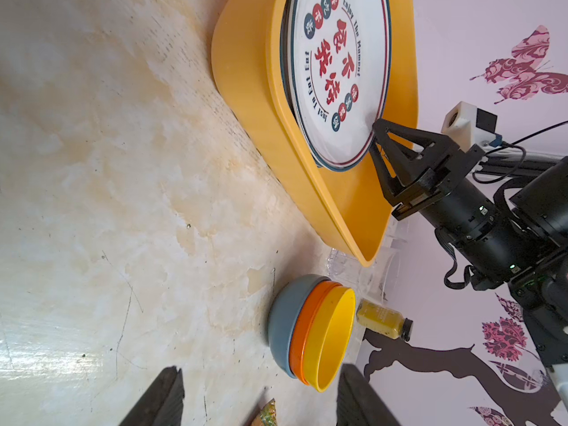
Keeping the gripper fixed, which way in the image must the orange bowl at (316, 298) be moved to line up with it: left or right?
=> Left
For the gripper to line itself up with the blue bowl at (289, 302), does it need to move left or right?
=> Right
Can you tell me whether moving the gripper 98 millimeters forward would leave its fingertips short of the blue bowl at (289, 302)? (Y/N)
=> Y
